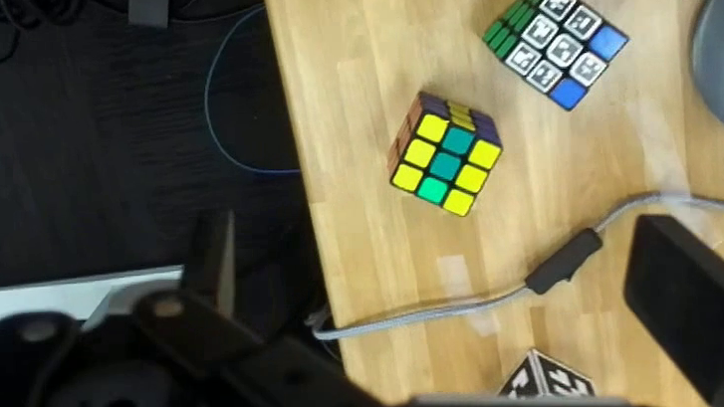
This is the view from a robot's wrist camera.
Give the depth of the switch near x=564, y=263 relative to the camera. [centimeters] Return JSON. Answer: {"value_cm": 52.8}
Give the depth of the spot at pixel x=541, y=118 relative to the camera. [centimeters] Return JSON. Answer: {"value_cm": 50.9}
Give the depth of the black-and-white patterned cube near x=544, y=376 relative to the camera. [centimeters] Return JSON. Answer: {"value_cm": 55.3}
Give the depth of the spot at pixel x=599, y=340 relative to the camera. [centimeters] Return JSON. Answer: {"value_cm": 57.1}
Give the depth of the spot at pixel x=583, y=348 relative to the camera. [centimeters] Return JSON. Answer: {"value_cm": 57.4}
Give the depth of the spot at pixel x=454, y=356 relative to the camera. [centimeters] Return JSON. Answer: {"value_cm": 58.1}
